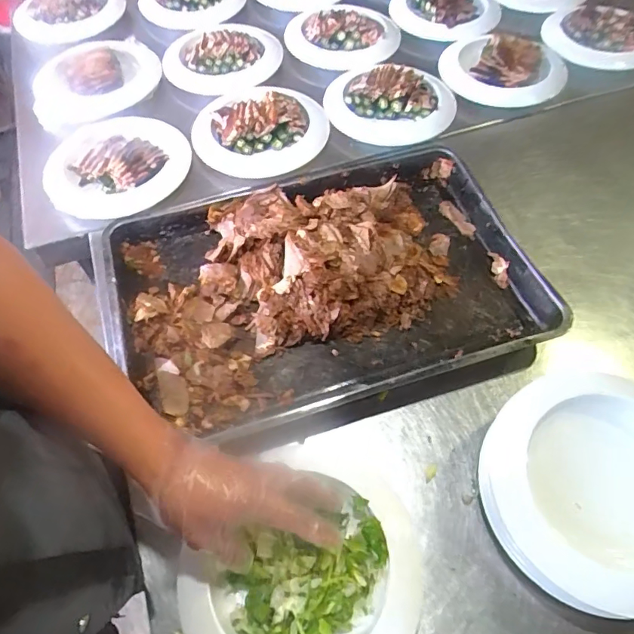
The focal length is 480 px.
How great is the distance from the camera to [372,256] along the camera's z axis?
0.690 m

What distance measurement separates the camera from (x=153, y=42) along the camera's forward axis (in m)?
1.296

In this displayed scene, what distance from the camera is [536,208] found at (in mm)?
847

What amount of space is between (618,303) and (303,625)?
25.29 inches

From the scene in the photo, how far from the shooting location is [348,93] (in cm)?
99.3

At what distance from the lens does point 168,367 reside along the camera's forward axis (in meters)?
0.631

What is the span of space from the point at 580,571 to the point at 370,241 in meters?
0.463

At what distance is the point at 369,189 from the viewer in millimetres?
818

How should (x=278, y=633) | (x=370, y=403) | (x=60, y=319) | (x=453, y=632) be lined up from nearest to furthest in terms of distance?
(x=60, y=319) < (x=278, y=633) < (x=453, y=632) < (x=370, y=403)

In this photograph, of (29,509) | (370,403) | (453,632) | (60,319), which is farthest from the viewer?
(370,403)

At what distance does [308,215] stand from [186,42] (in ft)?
2.504

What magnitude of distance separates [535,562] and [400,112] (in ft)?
2.735

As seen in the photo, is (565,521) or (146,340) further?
(146,340)

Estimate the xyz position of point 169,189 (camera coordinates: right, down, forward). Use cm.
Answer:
(-27.2, -23.6, 89.4)

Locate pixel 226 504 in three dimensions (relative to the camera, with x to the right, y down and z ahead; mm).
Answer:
(-79, 165, 426)

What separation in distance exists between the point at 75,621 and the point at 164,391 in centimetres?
30.7

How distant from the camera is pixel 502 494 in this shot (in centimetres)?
56.6

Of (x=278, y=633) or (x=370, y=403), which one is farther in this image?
(x=370, y=403)

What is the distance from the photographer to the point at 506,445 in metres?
0.585

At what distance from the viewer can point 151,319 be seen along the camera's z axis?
2.188ft

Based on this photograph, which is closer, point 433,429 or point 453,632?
point 453,632

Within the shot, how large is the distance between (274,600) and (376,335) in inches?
14.10

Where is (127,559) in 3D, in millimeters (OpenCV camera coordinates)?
(-172, 219, 438)
